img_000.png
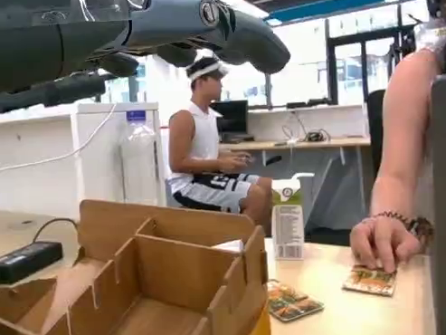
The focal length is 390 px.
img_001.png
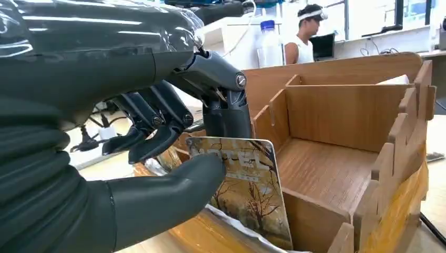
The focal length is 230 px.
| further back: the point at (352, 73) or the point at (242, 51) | the point at (242, 51) |
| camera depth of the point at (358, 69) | 18 cm |
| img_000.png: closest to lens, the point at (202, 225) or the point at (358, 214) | the point at (202, 225) |
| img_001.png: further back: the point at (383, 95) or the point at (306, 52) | the point at (306, 52) |
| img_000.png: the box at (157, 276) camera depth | 30 cm |
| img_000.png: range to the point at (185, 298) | 29 cm |
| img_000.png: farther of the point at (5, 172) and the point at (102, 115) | the point at (5, 172) |
